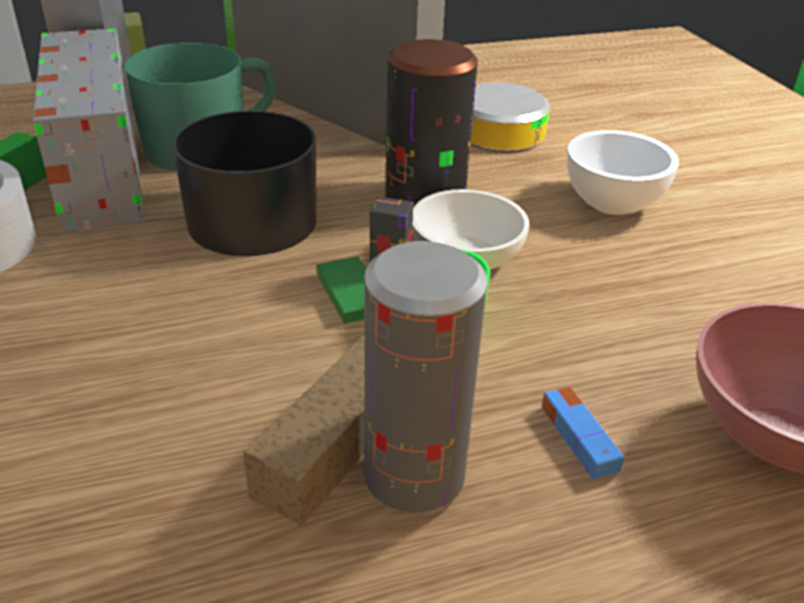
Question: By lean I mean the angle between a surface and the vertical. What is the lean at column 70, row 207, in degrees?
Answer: 0

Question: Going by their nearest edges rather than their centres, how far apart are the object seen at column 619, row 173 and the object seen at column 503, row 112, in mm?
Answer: 66

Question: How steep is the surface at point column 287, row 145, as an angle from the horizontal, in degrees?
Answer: 89

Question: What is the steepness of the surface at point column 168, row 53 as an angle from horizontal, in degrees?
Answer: 90

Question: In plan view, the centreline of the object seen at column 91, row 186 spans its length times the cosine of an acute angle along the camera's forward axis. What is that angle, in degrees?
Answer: 19

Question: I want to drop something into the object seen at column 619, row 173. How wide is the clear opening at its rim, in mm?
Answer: 75

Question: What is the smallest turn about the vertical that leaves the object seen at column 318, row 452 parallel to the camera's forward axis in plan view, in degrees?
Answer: 30

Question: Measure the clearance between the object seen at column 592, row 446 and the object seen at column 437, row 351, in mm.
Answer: 63

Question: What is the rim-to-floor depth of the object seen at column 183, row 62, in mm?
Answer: 72

